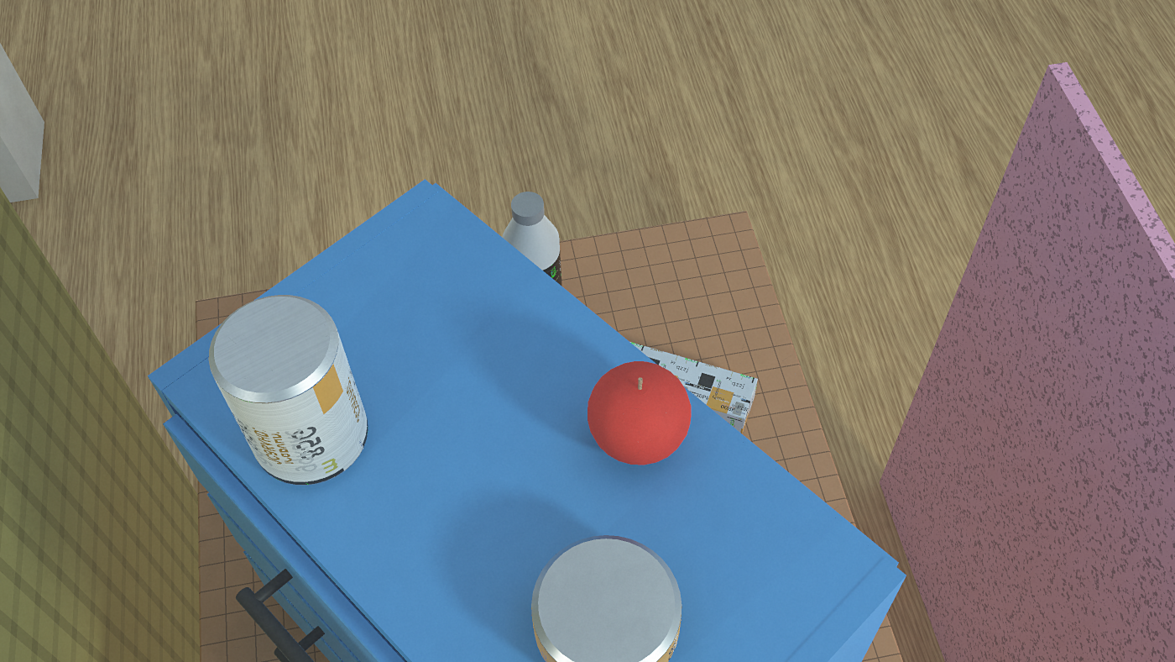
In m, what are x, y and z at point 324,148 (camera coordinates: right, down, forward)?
(-0.536, -0.372, 2.443)

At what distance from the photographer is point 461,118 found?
248.2cm

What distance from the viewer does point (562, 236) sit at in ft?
7.561

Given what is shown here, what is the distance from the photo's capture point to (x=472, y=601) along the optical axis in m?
0.713

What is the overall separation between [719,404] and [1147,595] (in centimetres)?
48.7

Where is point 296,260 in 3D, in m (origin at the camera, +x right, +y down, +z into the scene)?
(-0.554, -0.135, 2.284)

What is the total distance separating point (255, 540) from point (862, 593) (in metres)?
0.409

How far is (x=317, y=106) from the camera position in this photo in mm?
2510

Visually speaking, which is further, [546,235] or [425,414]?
[546,235]

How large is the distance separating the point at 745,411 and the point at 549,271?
22.9 centimetres

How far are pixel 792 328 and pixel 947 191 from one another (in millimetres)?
462

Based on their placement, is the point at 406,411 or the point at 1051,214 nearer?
the point at 406,411

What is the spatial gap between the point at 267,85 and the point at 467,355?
191.4 cm

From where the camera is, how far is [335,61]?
2583 mm

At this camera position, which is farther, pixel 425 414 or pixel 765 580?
pixel 425 414

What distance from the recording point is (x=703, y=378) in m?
1.147

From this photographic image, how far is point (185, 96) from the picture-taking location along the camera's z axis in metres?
2.533

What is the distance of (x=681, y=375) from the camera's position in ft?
3.770

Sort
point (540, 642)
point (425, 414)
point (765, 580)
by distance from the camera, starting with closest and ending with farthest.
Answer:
point (540, 642) → point (765, 580) → point (425, 414)

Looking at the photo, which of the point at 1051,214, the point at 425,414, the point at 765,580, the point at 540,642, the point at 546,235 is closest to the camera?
the point at 540,642

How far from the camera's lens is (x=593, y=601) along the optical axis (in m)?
0.675

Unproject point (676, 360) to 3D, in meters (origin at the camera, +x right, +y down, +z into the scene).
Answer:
(0.086, 0.029, 1.159)

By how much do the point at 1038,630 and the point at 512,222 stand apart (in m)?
0.861
